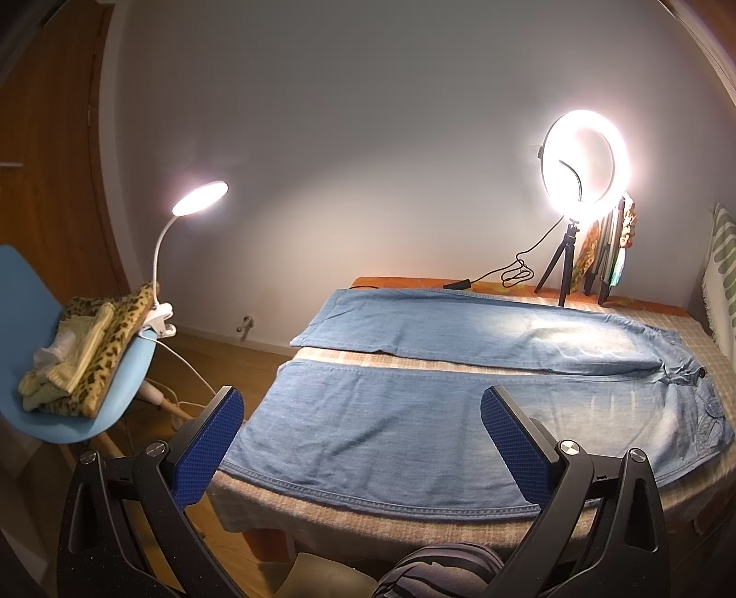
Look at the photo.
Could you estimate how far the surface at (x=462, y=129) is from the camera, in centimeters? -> 53.7 cm.
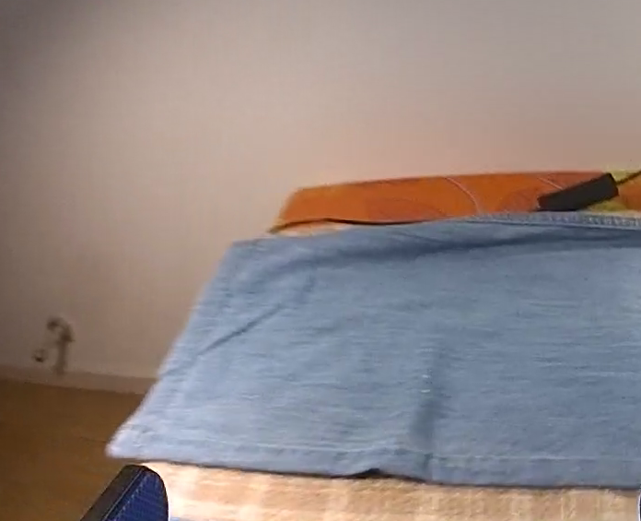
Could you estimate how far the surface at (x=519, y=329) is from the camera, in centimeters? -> 33.3 cm.
